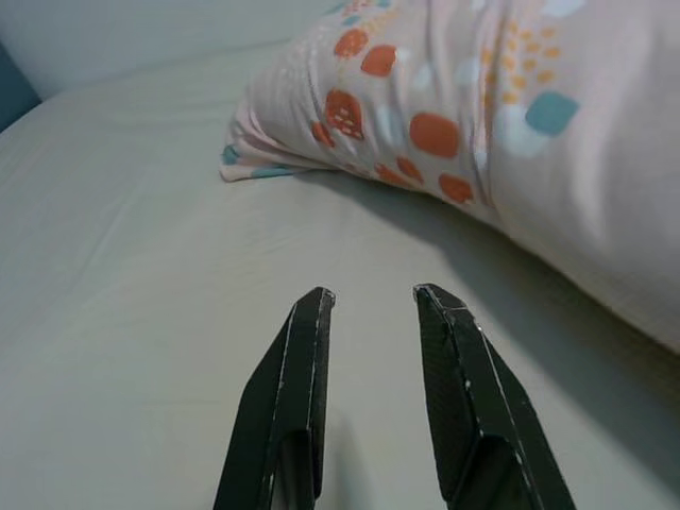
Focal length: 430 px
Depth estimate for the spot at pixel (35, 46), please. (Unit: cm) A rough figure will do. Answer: 86 cm, roughly.
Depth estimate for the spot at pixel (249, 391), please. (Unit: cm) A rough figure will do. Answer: 7 cm, roughly.
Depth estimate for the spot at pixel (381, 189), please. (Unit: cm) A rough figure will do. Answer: 40 cm, roughly.
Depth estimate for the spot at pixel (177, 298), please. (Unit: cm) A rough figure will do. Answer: 38 cm, roughly.
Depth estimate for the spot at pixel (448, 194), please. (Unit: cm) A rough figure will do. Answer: 31 cm, roughly.
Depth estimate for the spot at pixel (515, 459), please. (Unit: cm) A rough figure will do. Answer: 6 cm, roughly.
